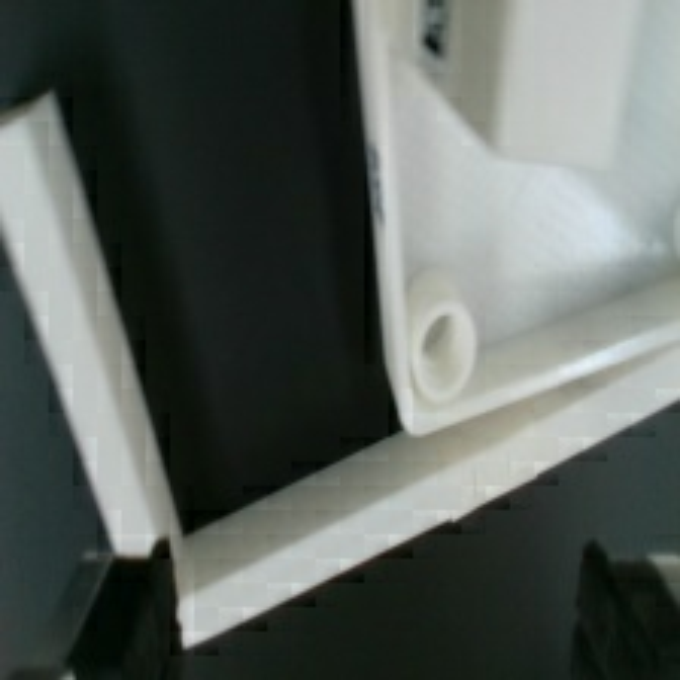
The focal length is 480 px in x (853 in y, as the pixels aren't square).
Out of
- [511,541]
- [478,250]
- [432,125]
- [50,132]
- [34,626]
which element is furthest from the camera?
[511,541]

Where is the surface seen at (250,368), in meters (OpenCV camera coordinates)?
(-0.052, 0.011, 0.263)

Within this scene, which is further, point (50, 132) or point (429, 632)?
point (429, 632)

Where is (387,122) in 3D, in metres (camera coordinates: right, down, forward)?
(0.019, -0.053, 0.215)

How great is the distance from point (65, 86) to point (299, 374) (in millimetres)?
135

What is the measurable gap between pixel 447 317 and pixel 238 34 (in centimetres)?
13.0

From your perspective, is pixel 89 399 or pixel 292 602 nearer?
pixel 89 399

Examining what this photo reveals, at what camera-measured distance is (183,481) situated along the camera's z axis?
0.275 m

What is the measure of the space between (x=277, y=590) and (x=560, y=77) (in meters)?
0.212

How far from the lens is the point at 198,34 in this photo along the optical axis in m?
0.217

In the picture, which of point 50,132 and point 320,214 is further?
point 320,214

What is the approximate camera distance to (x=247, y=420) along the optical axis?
0.271m

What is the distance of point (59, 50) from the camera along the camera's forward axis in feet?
0.686

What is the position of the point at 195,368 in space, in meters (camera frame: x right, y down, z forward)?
(-0.080, 0.010, 0.258)

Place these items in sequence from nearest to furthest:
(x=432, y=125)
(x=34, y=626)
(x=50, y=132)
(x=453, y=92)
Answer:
(x=453, y=92) < (x=50, y=132) < (x=432, y=125) < (x=34, y=626)

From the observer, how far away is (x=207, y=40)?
0.715 ft

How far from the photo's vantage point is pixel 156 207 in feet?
0.765

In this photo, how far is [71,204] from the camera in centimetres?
21.0

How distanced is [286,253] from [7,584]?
0.640ft

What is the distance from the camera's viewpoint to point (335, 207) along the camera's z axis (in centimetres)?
24.8

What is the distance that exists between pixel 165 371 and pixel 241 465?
0.173ft

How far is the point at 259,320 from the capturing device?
0.257 m

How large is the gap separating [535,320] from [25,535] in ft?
0.974
